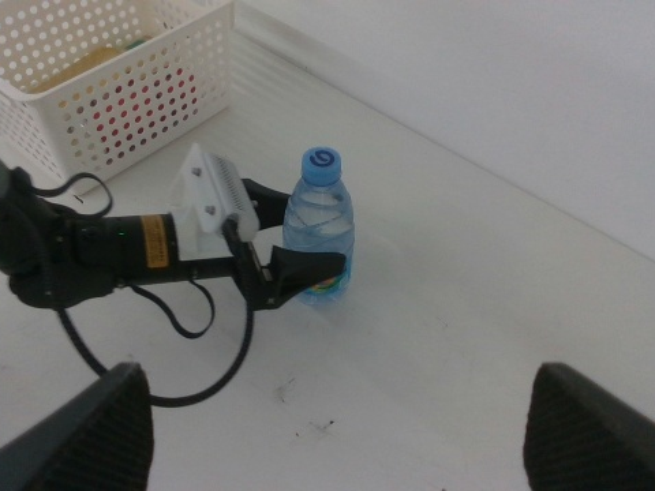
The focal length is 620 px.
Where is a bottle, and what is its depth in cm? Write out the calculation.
Pixel: (317, 222)
Edges: (283, 225), (354, 225)
Size in the image = 354 - 283 = 71 px
Actual size ≈ 5.9 cm
Depth = focal length × actual size / size in the image = 620 × 5.9 / 71 = 51.5 cm
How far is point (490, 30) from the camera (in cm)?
61.8
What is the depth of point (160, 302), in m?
0.584
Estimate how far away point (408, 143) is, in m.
0.748
